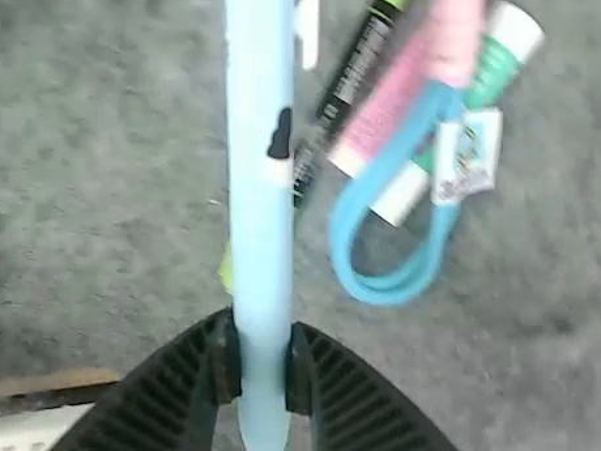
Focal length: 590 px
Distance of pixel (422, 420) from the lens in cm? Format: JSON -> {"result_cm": 10}
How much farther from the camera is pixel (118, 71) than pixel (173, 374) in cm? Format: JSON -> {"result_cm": 10}
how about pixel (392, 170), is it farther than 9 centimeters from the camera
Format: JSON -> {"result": true}
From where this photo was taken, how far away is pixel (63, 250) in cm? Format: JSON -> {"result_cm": 22}
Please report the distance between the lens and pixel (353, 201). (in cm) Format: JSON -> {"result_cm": 21}
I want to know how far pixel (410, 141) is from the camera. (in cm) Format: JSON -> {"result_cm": 20}
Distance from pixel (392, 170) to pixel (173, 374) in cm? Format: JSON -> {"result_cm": 12}
